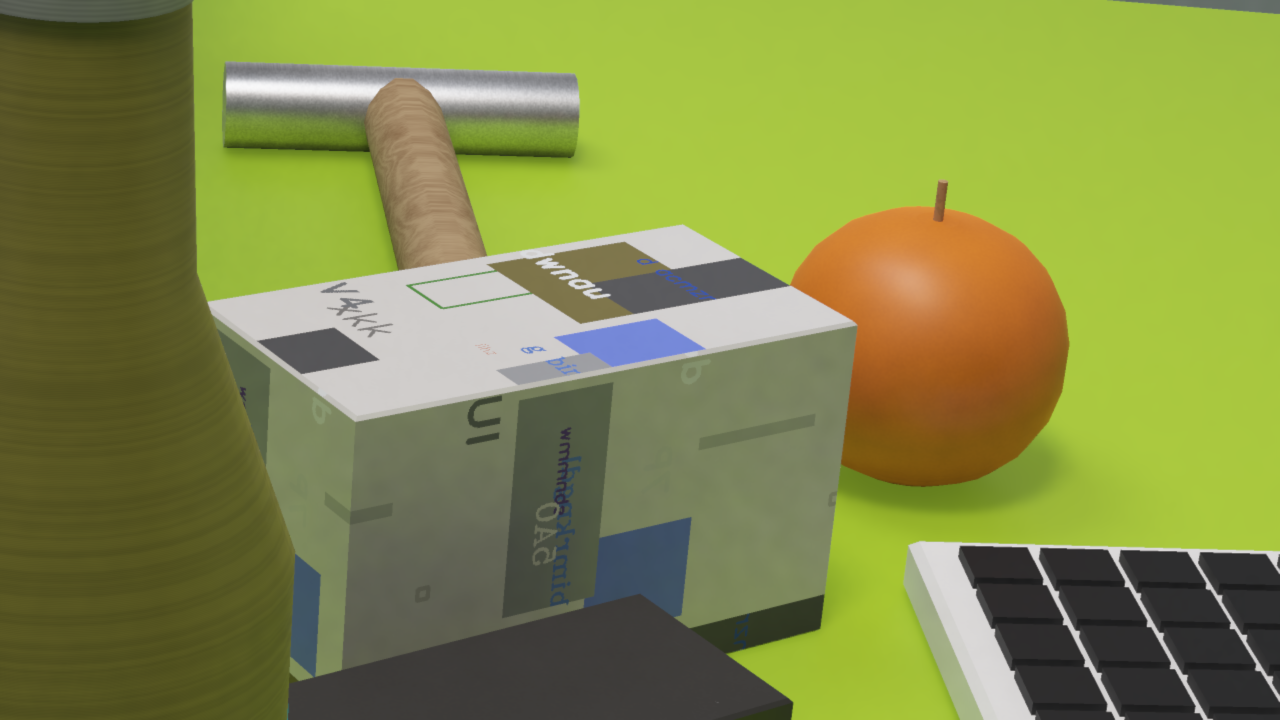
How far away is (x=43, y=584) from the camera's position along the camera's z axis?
373 mm

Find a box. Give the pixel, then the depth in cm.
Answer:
(547, 443), 63.0 cm

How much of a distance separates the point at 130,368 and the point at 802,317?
31.0 cm

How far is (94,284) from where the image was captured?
0.371 m

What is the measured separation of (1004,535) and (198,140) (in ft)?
1.093

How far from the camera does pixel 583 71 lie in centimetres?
107.1

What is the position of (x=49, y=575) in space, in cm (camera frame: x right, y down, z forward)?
(-7.1, 2.6, 37.3)

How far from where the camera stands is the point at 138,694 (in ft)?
1.244

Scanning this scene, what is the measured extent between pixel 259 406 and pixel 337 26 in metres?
0.481

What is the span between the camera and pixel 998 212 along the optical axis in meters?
0.973

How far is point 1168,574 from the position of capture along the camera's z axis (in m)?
0.703

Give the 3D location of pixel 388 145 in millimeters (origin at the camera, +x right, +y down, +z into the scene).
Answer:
(-75, -64, 916)

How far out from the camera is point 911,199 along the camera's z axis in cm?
97.7

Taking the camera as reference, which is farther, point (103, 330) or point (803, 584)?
point (803, 584)

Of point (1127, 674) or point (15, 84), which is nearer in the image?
point (15, 84)

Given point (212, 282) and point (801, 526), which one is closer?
point (801, 526)

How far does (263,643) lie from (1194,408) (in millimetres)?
488

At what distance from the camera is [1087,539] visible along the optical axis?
0.756m
